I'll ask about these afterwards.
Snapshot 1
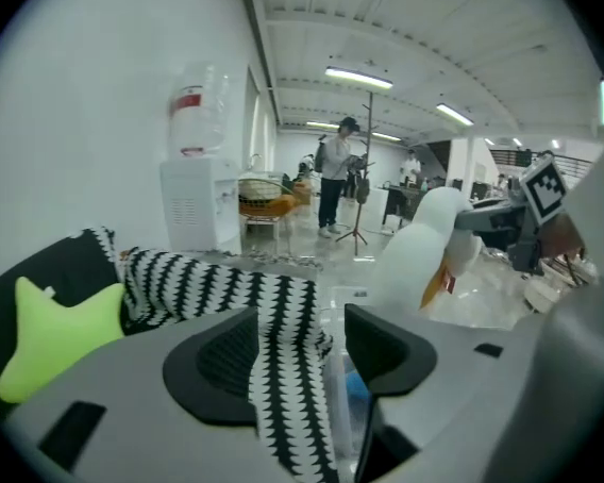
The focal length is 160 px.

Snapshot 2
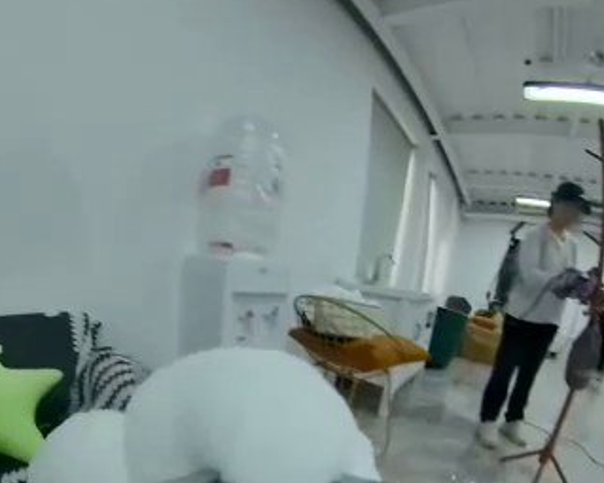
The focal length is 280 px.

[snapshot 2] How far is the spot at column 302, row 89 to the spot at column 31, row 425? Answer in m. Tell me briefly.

Roughly 1.789 m.

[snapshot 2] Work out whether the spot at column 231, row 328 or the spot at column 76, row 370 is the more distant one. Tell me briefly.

The spot at column 231, row 328 is deeper.

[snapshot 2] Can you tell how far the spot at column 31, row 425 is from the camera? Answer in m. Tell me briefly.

0.363 m or so.

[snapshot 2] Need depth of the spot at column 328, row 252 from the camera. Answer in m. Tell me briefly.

About 1.798 m from the camera.

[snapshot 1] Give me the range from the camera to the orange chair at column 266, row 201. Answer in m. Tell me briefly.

The depth is 1.097 m.

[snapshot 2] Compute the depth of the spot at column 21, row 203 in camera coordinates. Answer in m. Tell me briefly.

It's 0.609 m away.

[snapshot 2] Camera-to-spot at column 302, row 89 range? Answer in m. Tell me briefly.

It's 1.599 m away.

